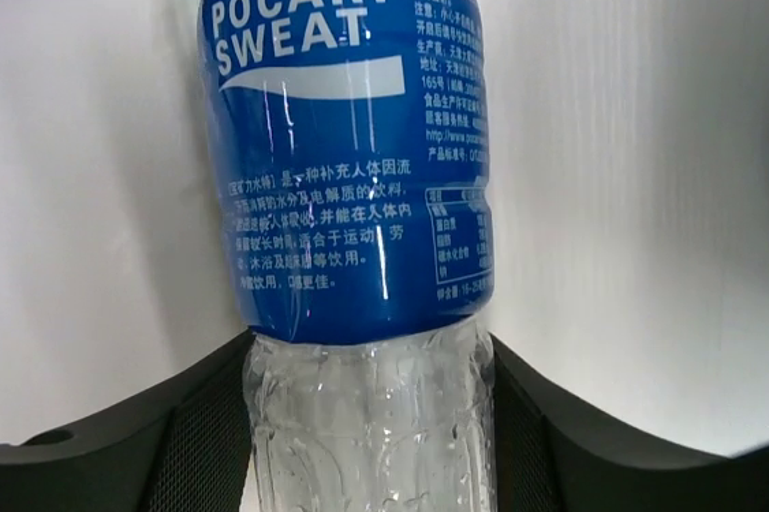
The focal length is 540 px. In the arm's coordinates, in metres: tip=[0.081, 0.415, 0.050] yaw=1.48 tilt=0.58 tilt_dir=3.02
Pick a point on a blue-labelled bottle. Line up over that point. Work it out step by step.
Blue-labelled bottle: at (343, 62)
Going straight down, the gripper lands at: (371, 342)
Offset right in the picture ≈ -0.003 m
Offset up in the picture ≈ 0.069 m
Picture right, in the arm's axes = (cos(yaw), sin(yaw)) = (cos(1.48), sin(1.48)) = (0.091, 0.996)
Picture up, in the arm's axes = (-sin(yaw), cos(yaw)) = (-0.996, 0.091)
Move = offset right · picture right + offset up · picture up = -0.003 · (0.091, 0.996) + 0.069 · (-0.996, 0.091) = (-0.069, 0.003) m
New position = tip + move = (0.081, 0.415) + (-0.069, 0.003) = (0.012, 0.418) m
Distance to move = √((-0.069)² + 0.003²) = 0.069 m
Lined up before the move (within 0.02 m)? 0.069 ≥ 0.02, so no
